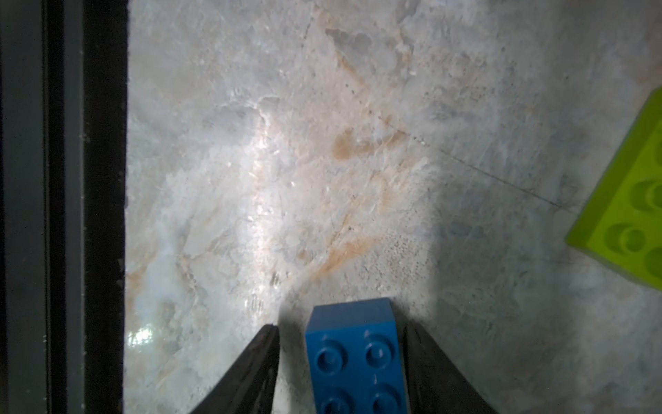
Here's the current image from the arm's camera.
Q: Give me the direct distance from the point at (x=292, y=147) to the point at (x=541, y=169). Use millimetres. No need to be exact. Write numbers in words.
A: Ninety-eight millimetres.
Q: Give me the direct distance from the point at (x=497, y=225) to the point at (x=256, y=56). Use millimetres. No need to be exact. Write numbers in words.
A: One hundred fifteen millimetres.
Q: Give me the direct distance from the point at (x=423, y=81) to the point at (x=79, y=271). Use millimetres. No need to be exact. Write numbers in words.
A: One hundred sixty-four millimetres.
Q: Checking: how far is the point at (x=292, y=147) from my camera right now? Use millimetres. No need to be exact. Write numbers in words.
A: Ninety-five millimetres.
Q: So how far away from us is the point at (x=79, y=271) in this picture? Use millimetres. No need to be exact. Write numbers in words.
A: One hundred two millimetres.
